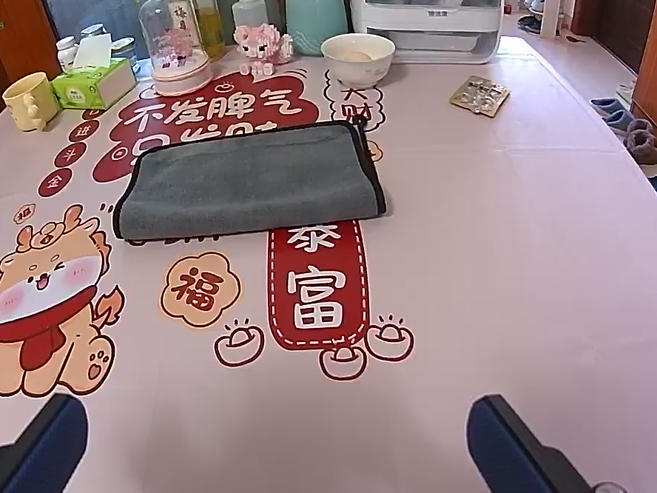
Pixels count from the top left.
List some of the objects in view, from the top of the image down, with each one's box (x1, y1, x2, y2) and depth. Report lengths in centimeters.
pink cat figurine: [234, 24, 293, 76], 70.3 cm
white bowl: [321, 33, 396, 89], 60.6 cm
green tissue box: [51, 58, 136, 110], 69.9 cm
yellow mug: [2, 72, 60, 131], 67.8 cm
gray folded towel: [114, 121, 385, 241], 51.4 cm

